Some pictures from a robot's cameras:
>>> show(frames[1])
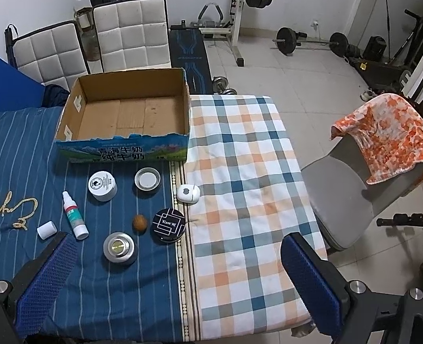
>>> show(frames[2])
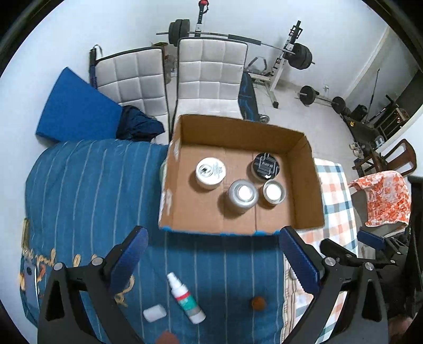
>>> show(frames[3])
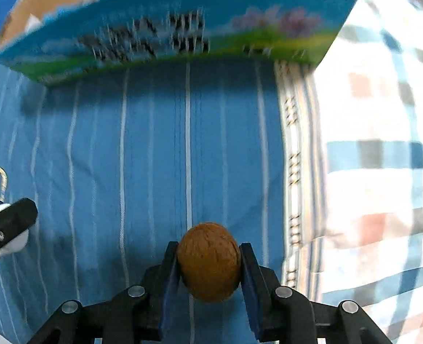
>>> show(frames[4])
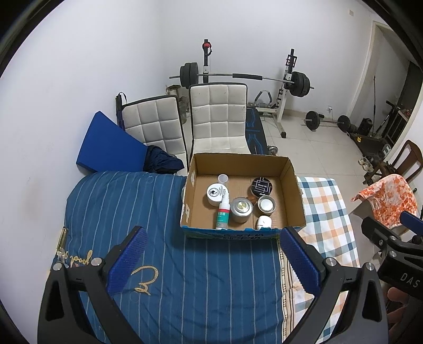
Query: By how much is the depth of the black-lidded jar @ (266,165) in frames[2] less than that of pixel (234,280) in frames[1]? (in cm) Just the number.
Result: 8.9
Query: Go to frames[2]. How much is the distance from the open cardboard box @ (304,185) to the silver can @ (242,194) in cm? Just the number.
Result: 17.4
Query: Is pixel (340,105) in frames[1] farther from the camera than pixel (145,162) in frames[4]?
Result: Yes.
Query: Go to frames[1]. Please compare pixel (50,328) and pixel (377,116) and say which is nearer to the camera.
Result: pixel (50,328)
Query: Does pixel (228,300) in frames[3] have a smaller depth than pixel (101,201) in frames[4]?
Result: Yes.
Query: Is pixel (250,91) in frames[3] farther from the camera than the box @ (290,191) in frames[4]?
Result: No.
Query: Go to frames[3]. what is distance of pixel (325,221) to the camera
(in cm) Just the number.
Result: 17.7
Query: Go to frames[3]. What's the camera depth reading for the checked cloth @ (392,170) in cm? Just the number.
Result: 17.2
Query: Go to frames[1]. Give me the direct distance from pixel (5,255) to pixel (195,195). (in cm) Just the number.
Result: 52.7
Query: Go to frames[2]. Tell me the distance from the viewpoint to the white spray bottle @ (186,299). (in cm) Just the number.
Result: 26.8
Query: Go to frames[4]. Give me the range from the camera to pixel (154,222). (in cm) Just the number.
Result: 49.1
